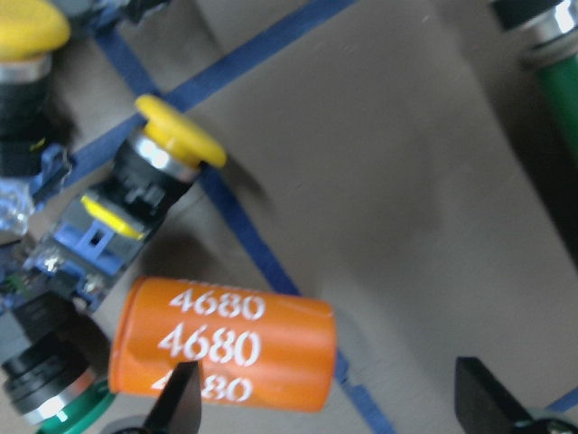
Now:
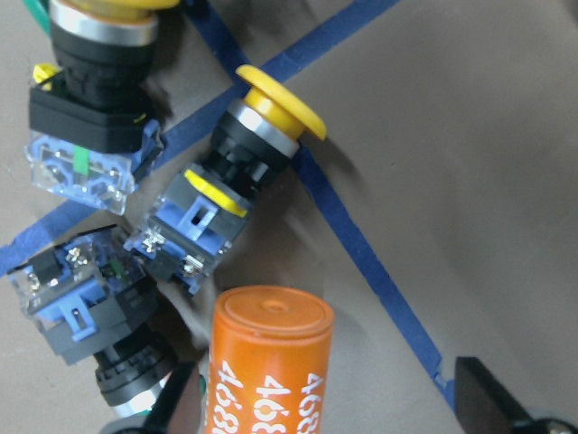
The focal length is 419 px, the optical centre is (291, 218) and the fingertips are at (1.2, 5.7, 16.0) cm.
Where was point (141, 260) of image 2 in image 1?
[43, 277]
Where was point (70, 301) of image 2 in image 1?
out of view
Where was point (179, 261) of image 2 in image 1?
[78, 280]
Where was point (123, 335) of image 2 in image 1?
[24, 347]
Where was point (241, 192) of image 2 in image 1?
[139, 215]
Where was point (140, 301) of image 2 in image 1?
[44, 314]
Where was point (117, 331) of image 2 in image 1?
[18, 343]
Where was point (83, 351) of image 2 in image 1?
out of view
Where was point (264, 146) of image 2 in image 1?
[159, 173]
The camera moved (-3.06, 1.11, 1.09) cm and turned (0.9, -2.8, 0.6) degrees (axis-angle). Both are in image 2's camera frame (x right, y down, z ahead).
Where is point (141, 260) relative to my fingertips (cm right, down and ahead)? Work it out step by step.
Match in image 1: (43, 277)
Lens distortion: small
Without the rotation = (43, 277) rotated by (-0.9, 2.8, -0.6) degrees = (70, 284)
Parallax in x = 70 - 141 = -71 px
Pixels from centre = 70 - 291 = -221 px
Depth = (focal length * move right - pixels from centre * move ahead) / parallax = (419 * (-3.06) - (-221) * 1.09) / (-71) = (-1282.14 - (-240.89)) / (-71) = -1041.25 / (-71) = 14.7 cm
Right of the camera = (x - centre x) * depth / focal length = (141 - 291) * 14.7 / 419 = -5.3 cm
Down from the camera = (y - centre y) * depth / focal length = (260 - 218) * 14.7 / 419 = 1.5 cm
Offset = (right, down, depth) - fingertips = (-5.3, 1.5, 14.7) - (1.2, 5.7, 16.0) = (-6.5, -4.2, -1.3) cm
Between the fingers? no
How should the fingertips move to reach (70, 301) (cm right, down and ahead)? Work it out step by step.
Match in image 1: out of view, so can't triangulate
Depth ≈ 14.2 cm
Right of the camera = (x - centre x) * depth / focal length = (70 - 291) * 14.2 / 419 = -7.5 cm
Down from the camera = (y - centre y) * depth / focal length = (301 - 218) * 14.2 / 419 = 2.8 cm
Offset = (right, down, depth) - fingertips = (-7.5, 2.8, 14.2) - (1.2, 5.7, 16.0) = (-8.7, -2.9, -1.8) cm
Between the fingers? no
